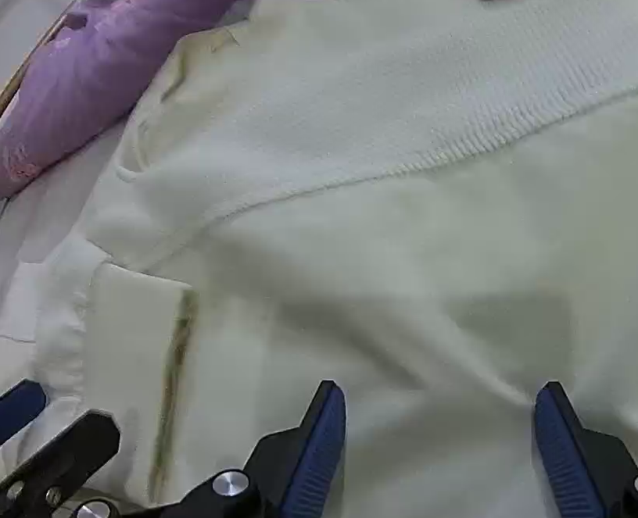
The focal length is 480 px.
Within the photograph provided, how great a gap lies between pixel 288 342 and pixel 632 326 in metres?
0.10

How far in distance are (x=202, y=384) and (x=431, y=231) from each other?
0.323 ft

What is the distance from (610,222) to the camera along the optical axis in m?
0.11

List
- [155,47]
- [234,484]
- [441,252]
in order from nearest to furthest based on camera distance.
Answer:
1. [234,484]
2. [441,252]
3. [155,47]

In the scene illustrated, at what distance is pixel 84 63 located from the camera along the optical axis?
1.847 feet

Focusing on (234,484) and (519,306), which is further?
(519,306)

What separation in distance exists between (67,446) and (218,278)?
0.10 m

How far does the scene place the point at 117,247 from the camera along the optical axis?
224 millimetres

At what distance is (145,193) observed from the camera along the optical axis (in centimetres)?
21.6

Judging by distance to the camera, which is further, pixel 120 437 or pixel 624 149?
pixel 120 437

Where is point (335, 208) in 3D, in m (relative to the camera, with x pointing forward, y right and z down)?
(0.149, 0.005, -0.016)

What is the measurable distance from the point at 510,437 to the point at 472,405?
0.041ft

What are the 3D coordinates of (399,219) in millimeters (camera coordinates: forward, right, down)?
(139, 23, -12)

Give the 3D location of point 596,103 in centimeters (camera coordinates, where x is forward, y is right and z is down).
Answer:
(11.6, 7.7, -4.6)

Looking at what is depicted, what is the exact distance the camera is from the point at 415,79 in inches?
6.36

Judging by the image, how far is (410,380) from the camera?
0.12 m

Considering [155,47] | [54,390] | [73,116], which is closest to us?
[54,390]

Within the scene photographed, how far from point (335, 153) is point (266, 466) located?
10.7 centimetres

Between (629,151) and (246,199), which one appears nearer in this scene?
(629,151)

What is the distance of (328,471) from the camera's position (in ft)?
0.34

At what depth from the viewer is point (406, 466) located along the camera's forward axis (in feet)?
0.38

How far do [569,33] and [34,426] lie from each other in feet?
1.07

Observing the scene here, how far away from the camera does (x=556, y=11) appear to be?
14.3 cm
